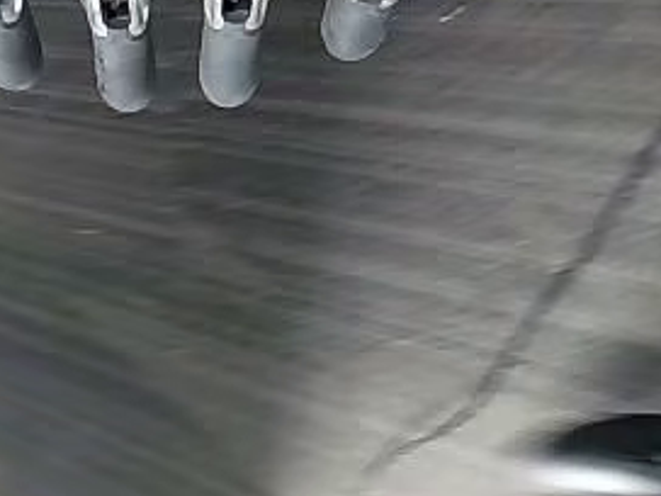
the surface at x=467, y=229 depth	747 mm
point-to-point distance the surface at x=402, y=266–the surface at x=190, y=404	376 mm
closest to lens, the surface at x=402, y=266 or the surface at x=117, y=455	the surface at x=402, y=266
